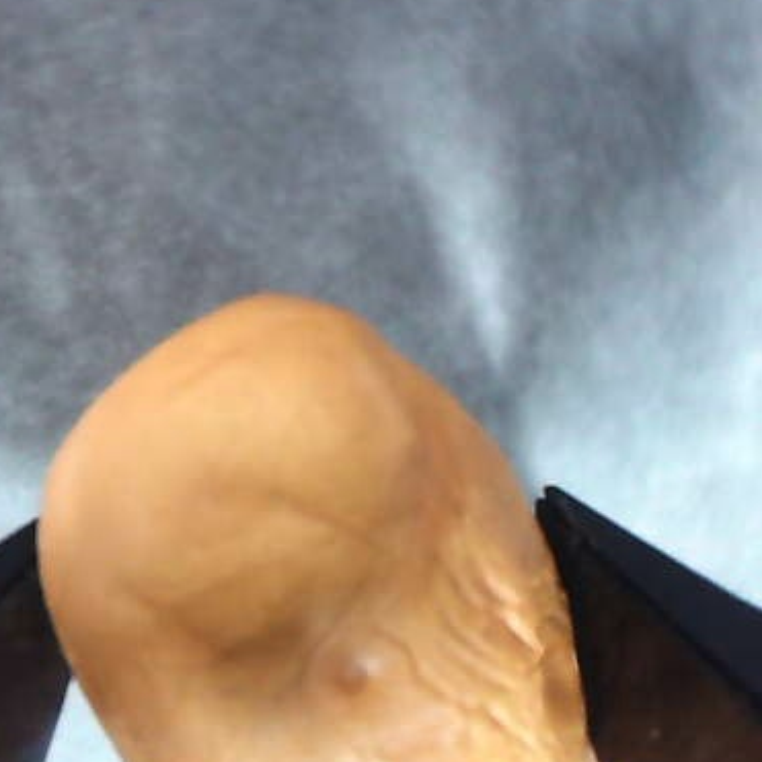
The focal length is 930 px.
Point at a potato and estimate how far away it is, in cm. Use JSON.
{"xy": [313, 580], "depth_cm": 9.0}
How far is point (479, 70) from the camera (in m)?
0.13
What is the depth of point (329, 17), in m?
0.13
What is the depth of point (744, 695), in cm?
8.1
